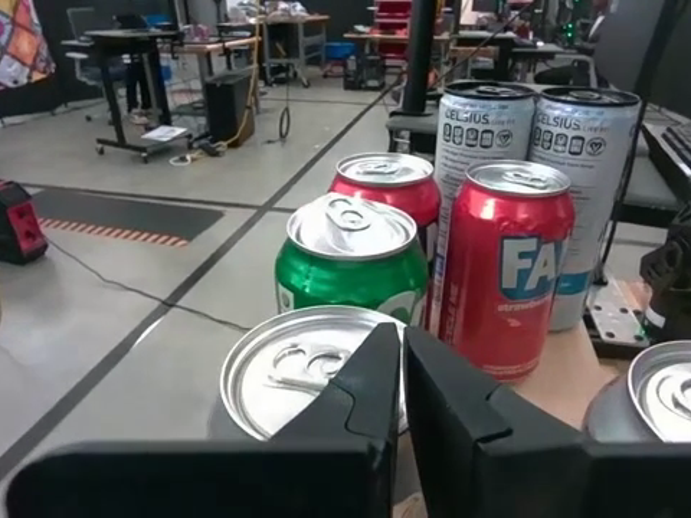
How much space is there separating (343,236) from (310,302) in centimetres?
2.8

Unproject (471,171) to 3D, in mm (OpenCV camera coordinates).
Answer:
(68, -47, 250)

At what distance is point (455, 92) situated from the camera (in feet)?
0.901

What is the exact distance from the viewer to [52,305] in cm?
207.3

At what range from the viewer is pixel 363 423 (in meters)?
0.061

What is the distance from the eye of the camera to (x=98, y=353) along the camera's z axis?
1797mm

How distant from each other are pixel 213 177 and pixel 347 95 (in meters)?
2.955

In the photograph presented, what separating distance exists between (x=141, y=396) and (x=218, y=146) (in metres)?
2.802

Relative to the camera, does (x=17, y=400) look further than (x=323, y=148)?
No

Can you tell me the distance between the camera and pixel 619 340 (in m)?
0.501

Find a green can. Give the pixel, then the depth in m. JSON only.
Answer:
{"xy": [354, 259], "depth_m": 0.167}

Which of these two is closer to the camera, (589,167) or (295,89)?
(589,167)

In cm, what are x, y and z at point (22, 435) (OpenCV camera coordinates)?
(-100.9, 55.2, 146.5)

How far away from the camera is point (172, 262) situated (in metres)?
2.394

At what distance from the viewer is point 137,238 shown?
8.640 feet

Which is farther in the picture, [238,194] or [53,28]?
[53,28]

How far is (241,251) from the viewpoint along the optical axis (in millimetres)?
2500

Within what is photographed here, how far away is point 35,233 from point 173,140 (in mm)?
1700
